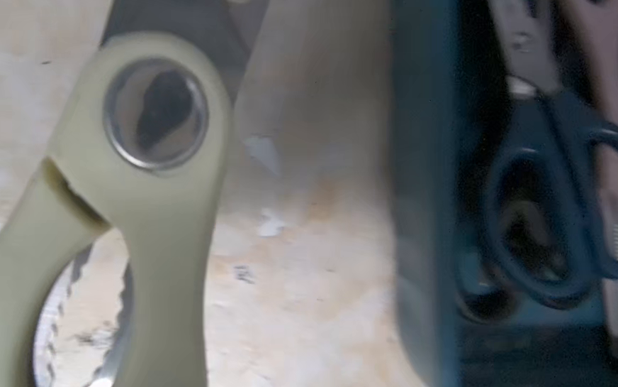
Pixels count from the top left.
How far from the camera would you say the surface at (x=49, y=266) is? In cm, please. A rough figure will do. Just the number. Answer: 7
Is the surface at (x=562, y=320) less than 49 centimetres from the camera? Return a boolean. Answer: True
For the log: distance between the surface at (x=354, y=213) and the surface at (x=580, y=323)? In cm, please. A rough figure will do. Just the number. Answer: 11
